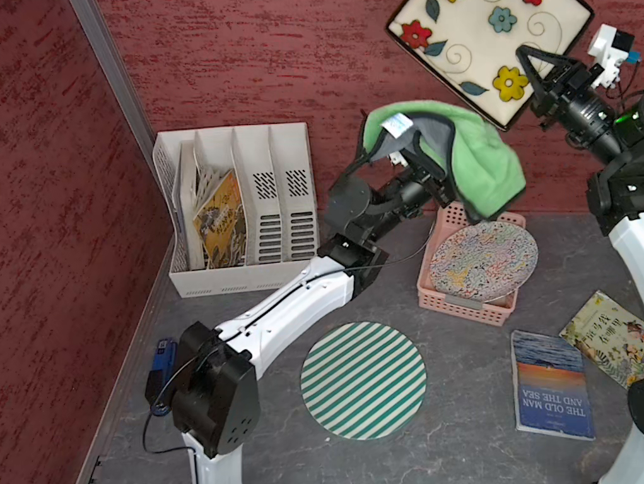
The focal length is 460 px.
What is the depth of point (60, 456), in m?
0.808
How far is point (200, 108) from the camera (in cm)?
102.3
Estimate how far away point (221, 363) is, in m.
0.527
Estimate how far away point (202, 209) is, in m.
0.917
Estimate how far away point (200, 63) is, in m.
0.947
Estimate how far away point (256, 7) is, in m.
0.856
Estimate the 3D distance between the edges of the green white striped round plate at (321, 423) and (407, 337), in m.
0.249
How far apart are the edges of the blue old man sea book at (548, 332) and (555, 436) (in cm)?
21.6
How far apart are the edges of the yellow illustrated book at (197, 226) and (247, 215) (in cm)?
14.4
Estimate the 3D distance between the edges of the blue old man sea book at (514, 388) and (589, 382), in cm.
16.1
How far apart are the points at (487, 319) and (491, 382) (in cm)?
13.6
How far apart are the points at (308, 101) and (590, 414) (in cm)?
87.1
